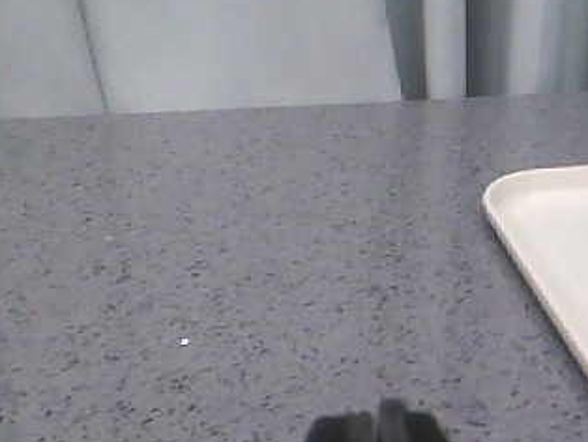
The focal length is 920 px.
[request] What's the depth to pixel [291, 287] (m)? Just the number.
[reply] 0.377
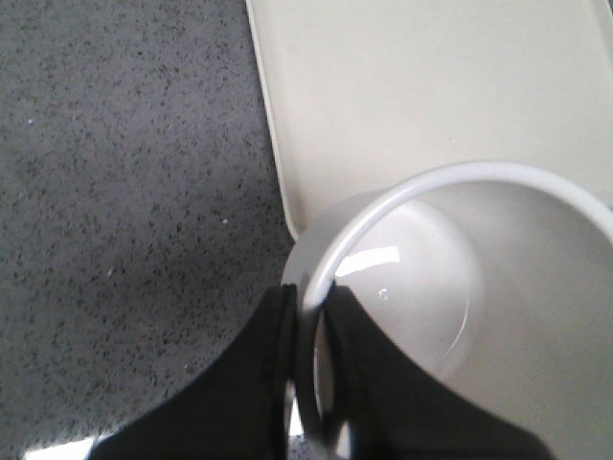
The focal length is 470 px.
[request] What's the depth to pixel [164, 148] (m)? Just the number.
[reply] 0.288
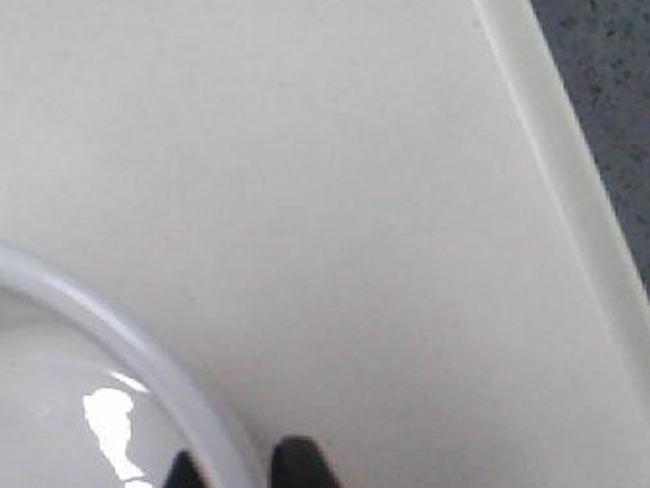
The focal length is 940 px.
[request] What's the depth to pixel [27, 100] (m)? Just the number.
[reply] 0.238
